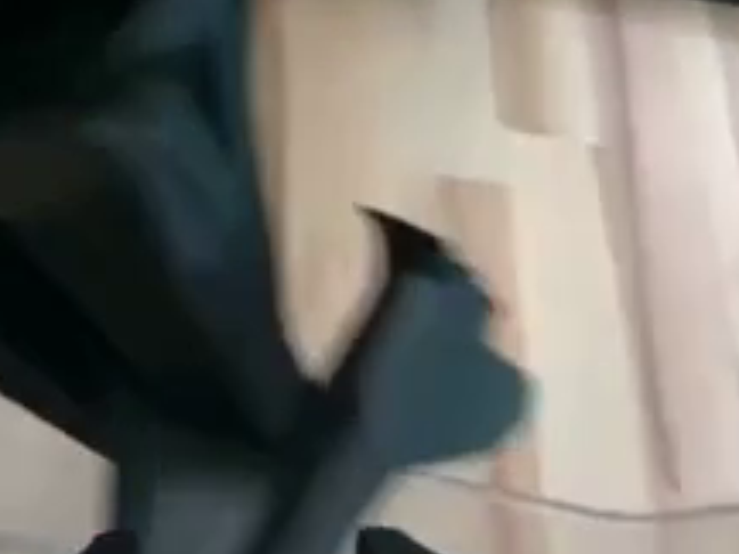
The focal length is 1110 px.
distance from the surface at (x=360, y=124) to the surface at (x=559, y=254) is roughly 94 millimetres
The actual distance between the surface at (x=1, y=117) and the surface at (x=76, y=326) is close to 34 millimetres.
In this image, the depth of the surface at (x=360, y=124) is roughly 465 millimetres.
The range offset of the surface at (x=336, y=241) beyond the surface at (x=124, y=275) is 323 millimetres.
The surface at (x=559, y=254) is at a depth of 465 millimetres.
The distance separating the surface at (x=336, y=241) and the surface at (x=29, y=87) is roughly 338 millimetres.
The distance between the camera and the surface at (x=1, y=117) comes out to 91 millimetres.
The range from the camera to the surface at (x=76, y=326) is 119 millimetres.
